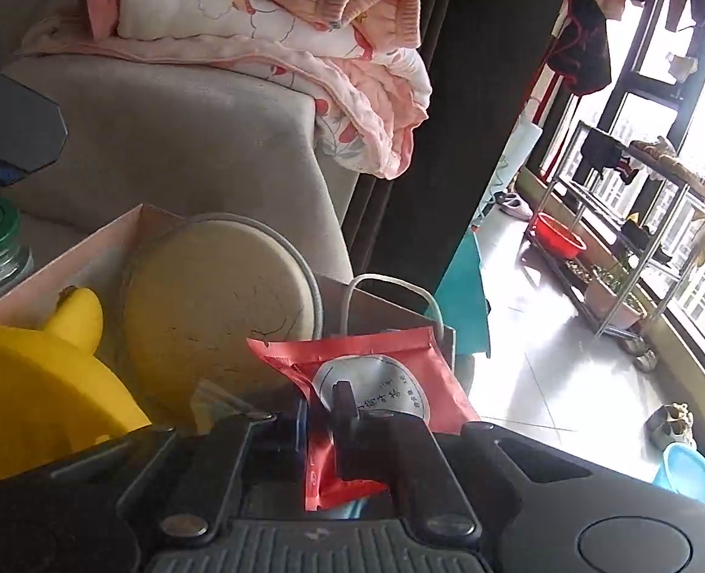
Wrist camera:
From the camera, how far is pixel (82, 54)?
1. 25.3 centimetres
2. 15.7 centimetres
1
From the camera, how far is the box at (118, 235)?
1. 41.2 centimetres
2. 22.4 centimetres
2
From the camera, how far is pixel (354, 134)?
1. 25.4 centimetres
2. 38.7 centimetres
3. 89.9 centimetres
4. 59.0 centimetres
2
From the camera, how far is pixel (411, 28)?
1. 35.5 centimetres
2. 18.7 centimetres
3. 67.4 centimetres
1
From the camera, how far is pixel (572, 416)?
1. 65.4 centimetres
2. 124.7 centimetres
2
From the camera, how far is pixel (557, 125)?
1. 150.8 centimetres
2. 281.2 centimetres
2
